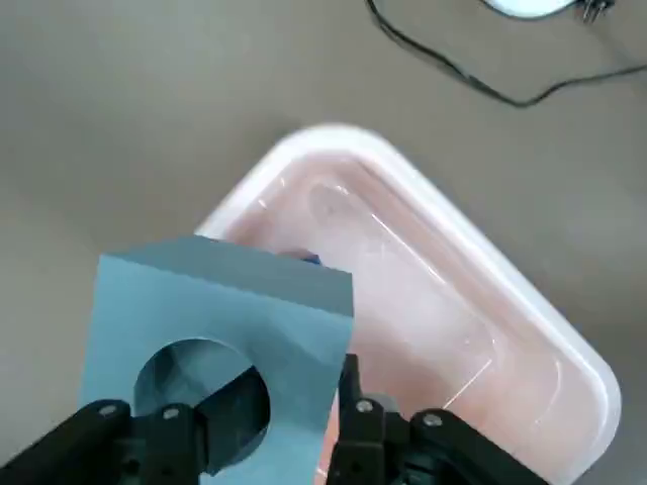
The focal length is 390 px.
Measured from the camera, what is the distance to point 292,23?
1.231 feet

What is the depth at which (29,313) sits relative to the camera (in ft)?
1.329

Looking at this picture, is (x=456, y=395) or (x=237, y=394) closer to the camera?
(x=237, y=394)

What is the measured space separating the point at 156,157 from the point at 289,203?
0.140 meters

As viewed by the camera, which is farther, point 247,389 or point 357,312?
point 357,312

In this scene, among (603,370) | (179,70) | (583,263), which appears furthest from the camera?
(583,263)

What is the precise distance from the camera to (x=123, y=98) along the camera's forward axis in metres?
0.379

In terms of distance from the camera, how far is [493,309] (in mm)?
388

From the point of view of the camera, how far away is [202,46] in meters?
0.375

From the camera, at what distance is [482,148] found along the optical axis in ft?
1.304

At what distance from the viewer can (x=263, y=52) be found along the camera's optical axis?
14.88 inches

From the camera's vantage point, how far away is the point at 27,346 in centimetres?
41.0

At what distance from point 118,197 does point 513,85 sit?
0.411 metres

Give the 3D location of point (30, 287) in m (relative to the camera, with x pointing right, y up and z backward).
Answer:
(-0.304, -0.041, -0.401)

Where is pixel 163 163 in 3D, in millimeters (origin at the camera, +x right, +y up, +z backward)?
(-161, 85, -389)

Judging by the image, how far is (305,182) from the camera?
0.385 metres

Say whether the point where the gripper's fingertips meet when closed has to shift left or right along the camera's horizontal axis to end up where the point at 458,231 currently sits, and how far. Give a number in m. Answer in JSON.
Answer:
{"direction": "right", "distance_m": 0.097}

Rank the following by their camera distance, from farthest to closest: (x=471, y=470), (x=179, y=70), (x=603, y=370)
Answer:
(x=179, y=70) > (x=603, y=370) > (x=471, y=470)

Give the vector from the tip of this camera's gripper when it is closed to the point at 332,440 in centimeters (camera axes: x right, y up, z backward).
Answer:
(1.2, -6.0, -6.9)

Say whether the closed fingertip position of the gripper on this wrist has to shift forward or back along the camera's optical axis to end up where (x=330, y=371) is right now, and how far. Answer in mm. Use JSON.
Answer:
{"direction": "back", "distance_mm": 24}

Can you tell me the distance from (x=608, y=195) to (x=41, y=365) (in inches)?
24.62

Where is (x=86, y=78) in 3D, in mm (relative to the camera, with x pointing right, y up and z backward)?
(-231, 164, -375)

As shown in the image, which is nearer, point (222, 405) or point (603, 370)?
point (222, 405)

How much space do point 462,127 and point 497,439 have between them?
0.319m

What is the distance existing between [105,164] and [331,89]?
0.772 feet

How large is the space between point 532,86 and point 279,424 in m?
0.407

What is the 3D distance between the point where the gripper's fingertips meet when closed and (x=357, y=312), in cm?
25.8
